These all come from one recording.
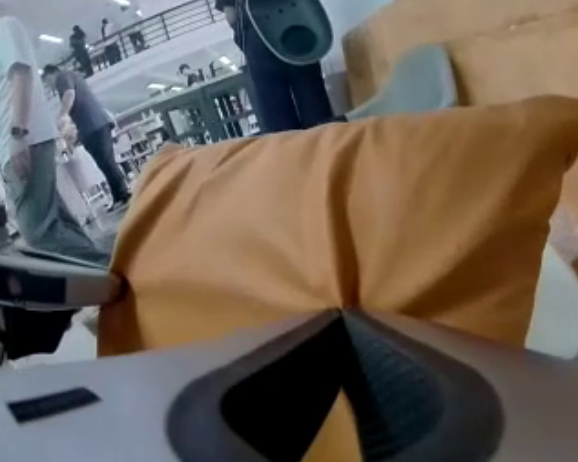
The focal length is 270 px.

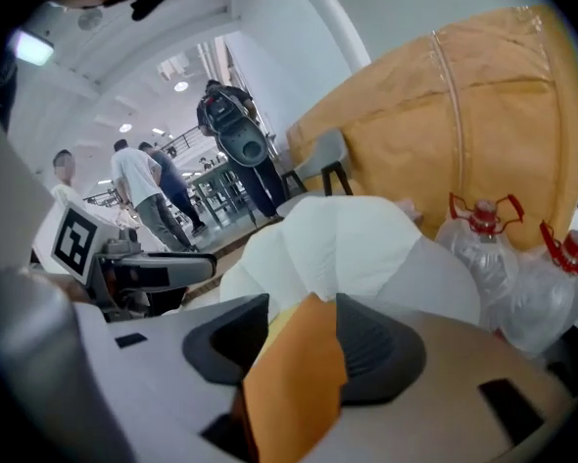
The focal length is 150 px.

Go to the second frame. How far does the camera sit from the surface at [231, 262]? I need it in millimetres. 1400
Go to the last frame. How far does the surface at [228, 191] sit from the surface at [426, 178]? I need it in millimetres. 2340
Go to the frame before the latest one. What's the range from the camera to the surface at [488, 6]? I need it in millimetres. 393
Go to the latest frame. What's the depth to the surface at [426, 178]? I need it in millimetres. 434
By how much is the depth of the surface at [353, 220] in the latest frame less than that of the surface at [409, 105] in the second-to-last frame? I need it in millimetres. 370
